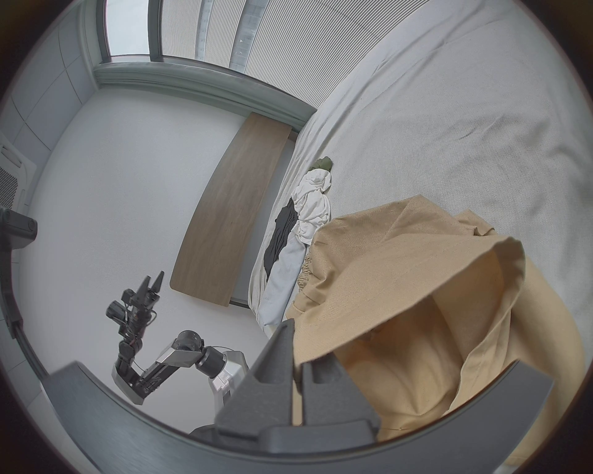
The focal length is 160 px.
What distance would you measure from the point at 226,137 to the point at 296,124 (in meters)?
0.60

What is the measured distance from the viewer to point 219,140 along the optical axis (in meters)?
1.09

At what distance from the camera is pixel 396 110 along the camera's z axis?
0.848 feet

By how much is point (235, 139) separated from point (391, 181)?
1231 millimetres

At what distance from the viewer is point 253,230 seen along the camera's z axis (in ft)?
3.45

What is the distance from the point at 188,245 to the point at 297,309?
0.93 metres

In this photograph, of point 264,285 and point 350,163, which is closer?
point 350,163

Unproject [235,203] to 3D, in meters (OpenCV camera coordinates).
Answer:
(-0.402, -0.229, 1.009)

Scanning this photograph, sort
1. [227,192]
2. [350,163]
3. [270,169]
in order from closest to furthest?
[350,163]
[227,192]
[270,169]

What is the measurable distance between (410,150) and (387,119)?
0.14 m

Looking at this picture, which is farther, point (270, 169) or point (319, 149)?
point (270, 169)

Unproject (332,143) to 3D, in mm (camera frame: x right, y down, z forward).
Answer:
(134, -343, 528)

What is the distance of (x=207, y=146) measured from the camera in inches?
41.17

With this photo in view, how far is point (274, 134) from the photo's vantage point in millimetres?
1183

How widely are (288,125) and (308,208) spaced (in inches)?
47.97

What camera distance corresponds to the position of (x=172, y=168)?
3.020ft

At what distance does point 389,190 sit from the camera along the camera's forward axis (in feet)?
0.79

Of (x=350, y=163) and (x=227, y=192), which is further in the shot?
(x=227, y=192)

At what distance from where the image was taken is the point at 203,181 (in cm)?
100.9

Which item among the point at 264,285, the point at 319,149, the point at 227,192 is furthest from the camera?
the point at 227,192

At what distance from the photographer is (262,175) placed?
3.613 ft

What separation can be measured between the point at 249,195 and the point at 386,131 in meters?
0.93

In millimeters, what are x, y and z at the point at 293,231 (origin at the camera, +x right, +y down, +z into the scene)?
(-6, -18, 490)
